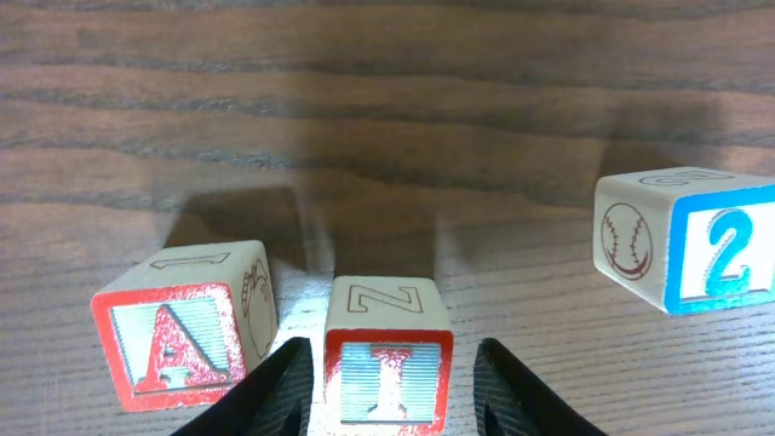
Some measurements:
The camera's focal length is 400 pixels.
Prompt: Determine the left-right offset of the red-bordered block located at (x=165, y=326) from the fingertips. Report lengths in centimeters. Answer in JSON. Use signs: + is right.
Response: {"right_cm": -4.8}

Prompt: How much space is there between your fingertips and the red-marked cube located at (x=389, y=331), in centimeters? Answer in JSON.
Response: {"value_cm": 1.1}

